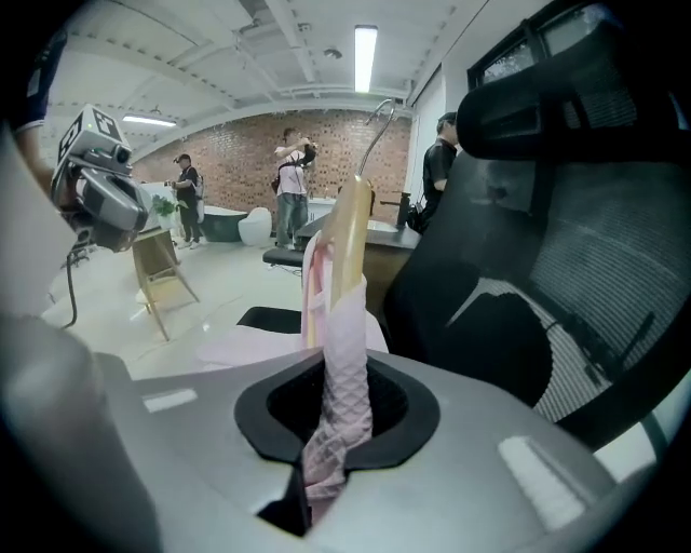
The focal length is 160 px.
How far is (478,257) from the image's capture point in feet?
0.719

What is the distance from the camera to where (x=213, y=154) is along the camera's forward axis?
2487 millimetres

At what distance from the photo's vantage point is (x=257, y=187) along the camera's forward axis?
2.805 meters

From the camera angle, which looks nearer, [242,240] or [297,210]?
[297,210]

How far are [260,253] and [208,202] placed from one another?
7.483ft

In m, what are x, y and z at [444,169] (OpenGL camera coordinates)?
(0.632, 0.629, -0.839)

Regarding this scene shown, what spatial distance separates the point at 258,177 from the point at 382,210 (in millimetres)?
2495

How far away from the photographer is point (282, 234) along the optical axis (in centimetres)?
207.9

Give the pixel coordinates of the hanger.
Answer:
(348, 232)

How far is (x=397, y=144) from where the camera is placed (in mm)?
2362

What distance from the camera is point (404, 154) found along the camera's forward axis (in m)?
2.430

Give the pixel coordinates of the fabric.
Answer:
(346, 358)

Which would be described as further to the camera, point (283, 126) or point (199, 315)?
point (283, 126)

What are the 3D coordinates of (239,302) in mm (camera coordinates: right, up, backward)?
(-914, -301, -1252)

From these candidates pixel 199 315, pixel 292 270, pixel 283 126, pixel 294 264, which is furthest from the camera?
pixel 283 126

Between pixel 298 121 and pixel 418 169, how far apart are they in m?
2.254

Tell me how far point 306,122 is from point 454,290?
343.8cm

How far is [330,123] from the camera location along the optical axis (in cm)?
227.8

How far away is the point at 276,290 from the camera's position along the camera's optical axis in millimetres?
1508
